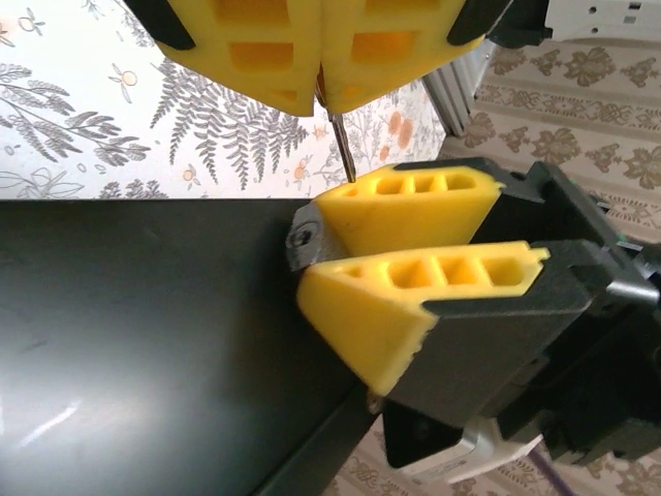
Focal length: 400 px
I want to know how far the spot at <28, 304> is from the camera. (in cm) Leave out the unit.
7.6
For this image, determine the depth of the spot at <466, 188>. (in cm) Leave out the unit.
13.9
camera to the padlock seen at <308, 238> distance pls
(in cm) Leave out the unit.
12.3
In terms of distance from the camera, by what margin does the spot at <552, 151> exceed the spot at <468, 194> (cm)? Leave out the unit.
52.8
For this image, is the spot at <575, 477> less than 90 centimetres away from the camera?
yep
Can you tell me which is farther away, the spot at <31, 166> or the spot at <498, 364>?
spot at <31, 166>
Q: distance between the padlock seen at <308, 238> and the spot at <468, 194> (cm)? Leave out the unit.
5.4
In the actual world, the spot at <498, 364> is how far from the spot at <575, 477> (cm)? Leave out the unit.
63.2
